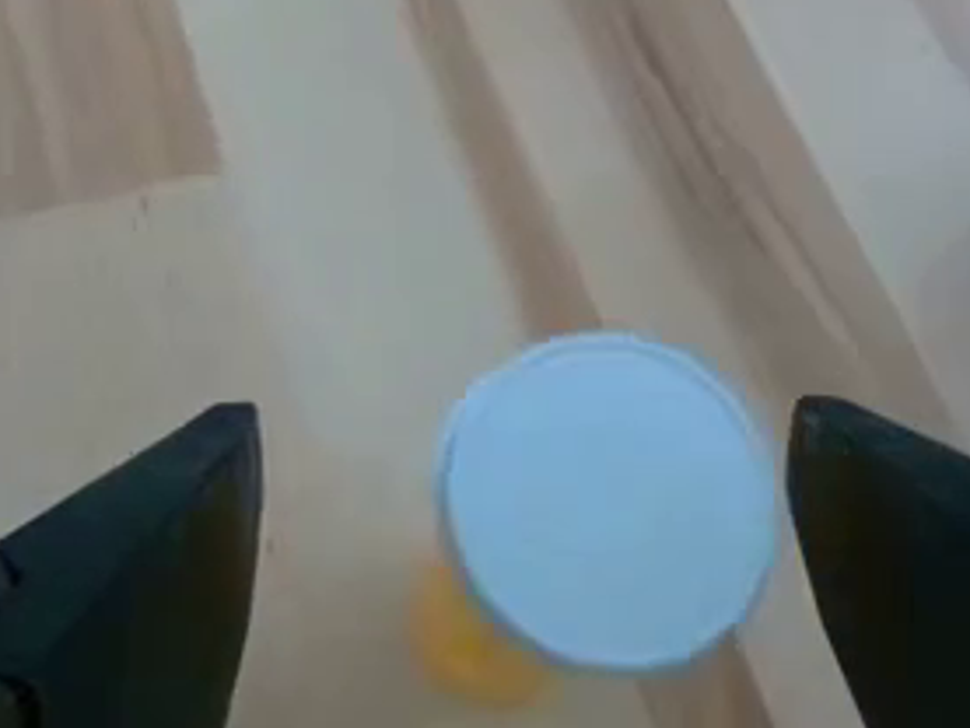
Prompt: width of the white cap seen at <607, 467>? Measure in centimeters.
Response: Probably around 2.6 cm.

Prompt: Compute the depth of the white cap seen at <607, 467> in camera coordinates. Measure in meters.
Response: It's roughly 0.088 m from the lens.

